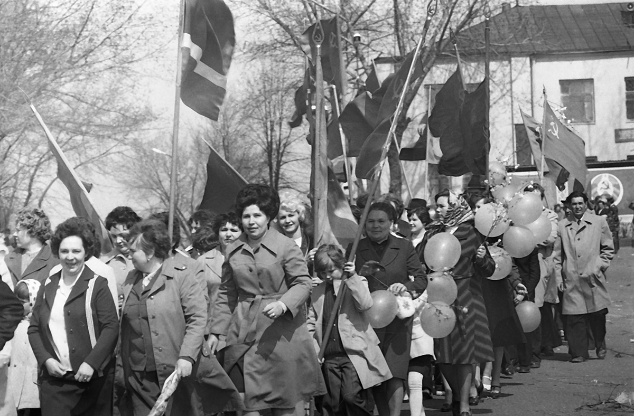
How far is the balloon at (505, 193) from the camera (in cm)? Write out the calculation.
Opposite edges: (492, 192), (516, 192)
Real size ≈ 21.5 cm
Apparent size = 516 − 492 = 24 px
Focal length ≈ 990 px
Depth = focal length × real size ÷ apparent size = 990 × 21.5 ÷ 24 = 886.9 cm
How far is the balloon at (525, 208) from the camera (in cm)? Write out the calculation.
Opposite edges: (507, 208), (542, 208)
Real size ≈ 29.5 cm
Apparent size = 542 − 507 = 35 px
Depth = focal length × real size ÷ apparent size = 990 × 29.5 ÷ 35 = 834.4 cm
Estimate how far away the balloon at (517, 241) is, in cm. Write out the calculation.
Opposite edges: (502, 243), (536, 243)
Real size ≈ 28.7 cm
Apparent size = 536 − 502 = 34 px
Depth = focal length × real size ÷ apparent size = 990 × 28.7 ÷ 34 = 835.7 cm
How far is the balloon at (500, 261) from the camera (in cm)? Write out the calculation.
Opposite edges: (495, 245), (495, 280)
Real size ≈ 30.0 cm
Apparent size = 280 − 245 = 35 px
Depth = focal length × real size ÷ apparent size = 990 × 30.0 ÷ 35 = 848.6 cm
